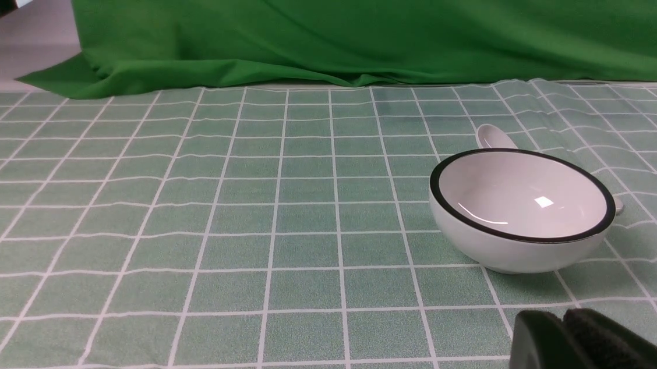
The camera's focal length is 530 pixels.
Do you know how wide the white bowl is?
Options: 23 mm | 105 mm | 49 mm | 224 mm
105 mm
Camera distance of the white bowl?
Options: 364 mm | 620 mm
364 mm
